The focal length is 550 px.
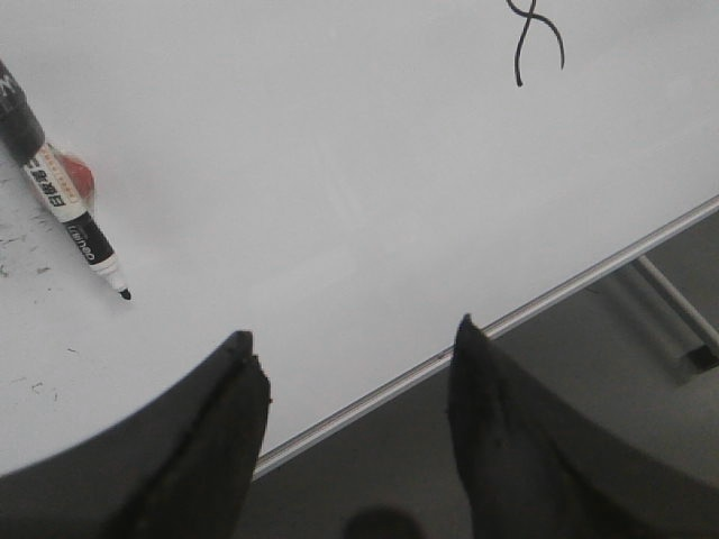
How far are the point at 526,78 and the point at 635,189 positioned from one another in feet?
0.556

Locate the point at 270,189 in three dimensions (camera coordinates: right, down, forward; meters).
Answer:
(-0.057, -0.035, 0.348)

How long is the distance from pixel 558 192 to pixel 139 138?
31.9 centimetres

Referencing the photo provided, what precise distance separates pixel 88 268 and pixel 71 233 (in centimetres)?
4.0

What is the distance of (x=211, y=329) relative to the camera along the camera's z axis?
0.372 m

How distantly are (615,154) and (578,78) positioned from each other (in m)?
0.085

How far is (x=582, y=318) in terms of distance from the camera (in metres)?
1.261

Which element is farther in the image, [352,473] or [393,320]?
[352,473]

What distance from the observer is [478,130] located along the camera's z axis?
39.3 centimetres

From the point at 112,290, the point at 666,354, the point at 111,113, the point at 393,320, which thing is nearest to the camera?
the point at 111,113

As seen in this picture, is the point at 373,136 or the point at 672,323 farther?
the point at 672,323

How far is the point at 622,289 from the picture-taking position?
1297 mm

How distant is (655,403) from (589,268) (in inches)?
32.88

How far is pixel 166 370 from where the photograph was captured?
370mm

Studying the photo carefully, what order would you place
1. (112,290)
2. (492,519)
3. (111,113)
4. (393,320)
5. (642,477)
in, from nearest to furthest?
1. (642,477)
2. (492,519)
3. (111,113)
4. (112,290)
5. (393,320)

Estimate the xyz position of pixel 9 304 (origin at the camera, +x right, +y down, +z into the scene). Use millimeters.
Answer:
(-199, 34, 315)

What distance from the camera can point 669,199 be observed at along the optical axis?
0.509 metres

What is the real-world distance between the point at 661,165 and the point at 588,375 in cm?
82.6

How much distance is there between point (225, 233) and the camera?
34.7 cm

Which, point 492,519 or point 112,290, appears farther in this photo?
point 112,290

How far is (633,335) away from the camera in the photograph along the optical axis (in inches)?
48.85

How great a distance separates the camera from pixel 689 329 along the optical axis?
48.88 inches

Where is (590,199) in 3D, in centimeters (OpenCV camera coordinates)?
(19.4, -3.8, 46.8)
